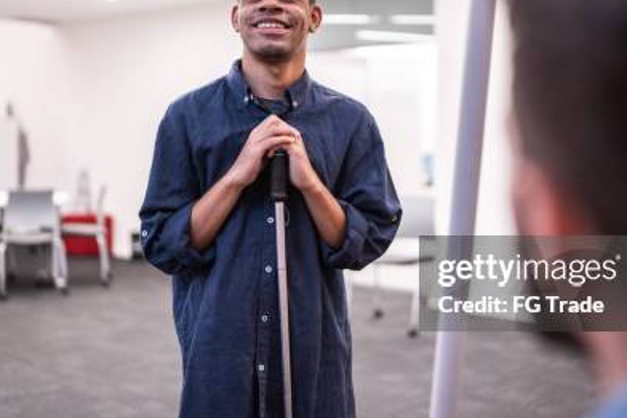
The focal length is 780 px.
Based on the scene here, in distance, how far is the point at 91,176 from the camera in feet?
34.0

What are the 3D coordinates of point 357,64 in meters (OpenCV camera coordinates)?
(0.44, -1.45, 7.81)

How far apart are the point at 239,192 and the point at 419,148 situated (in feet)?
21.0

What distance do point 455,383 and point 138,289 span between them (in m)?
5.12

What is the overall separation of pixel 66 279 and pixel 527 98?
7.75 meters

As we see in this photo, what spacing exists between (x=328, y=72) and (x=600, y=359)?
765 centimetres

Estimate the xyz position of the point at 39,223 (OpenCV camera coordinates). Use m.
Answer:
(-2.44, 0.12, 7.03)

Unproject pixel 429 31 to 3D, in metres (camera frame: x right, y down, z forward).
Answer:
(1.05, -1.61, 6.99)

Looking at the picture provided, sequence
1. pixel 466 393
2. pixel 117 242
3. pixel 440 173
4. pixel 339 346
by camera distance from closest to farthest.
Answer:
pixel 339 346, pixel 466 393, pixel 440 173, pixel 117 242

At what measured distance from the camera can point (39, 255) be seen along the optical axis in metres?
9.07

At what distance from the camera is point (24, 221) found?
6.97 meters

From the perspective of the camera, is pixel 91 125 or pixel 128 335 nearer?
pixel 128 335

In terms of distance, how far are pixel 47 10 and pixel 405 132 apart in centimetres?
491

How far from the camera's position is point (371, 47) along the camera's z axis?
24.5ft

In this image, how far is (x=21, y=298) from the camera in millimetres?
6806

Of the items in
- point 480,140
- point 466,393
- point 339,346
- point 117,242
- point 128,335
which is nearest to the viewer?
point 339,346

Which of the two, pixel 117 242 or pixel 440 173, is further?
pixel 117 242

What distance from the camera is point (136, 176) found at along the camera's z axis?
9841 mm

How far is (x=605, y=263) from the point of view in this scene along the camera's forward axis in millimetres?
418

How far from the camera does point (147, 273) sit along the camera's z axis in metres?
8.38

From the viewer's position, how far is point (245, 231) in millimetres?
1357

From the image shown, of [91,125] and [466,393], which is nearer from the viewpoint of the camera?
[466,393]

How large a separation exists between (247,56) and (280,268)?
1.26ft
